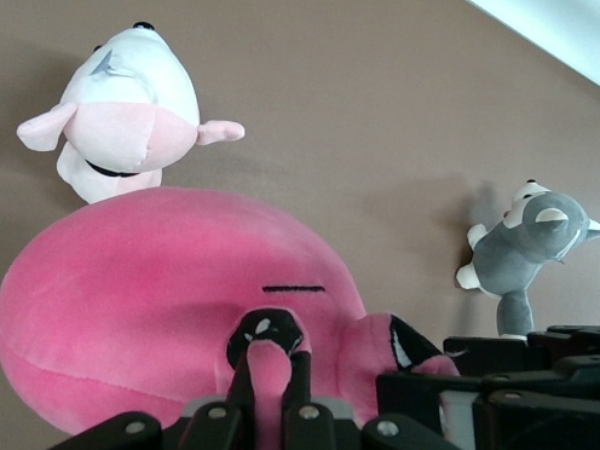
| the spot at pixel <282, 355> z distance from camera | 5.6 in |
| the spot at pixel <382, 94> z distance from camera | 25.8 in |
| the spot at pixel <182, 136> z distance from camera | 14.0 in |
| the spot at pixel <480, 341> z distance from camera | 8.8 in |
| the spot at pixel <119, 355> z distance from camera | 6.6 in |
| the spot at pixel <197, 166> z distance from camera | 20.6 in |
